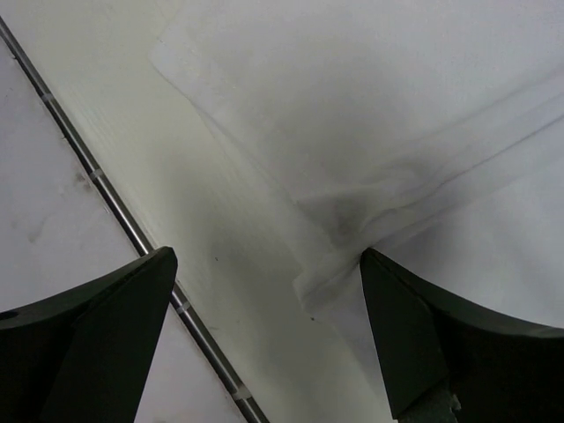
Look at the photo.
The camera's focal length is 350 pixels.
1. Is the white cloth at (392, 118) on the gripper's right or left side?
right
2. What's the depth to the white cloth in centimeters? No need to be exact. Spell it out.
fourteen centimetres
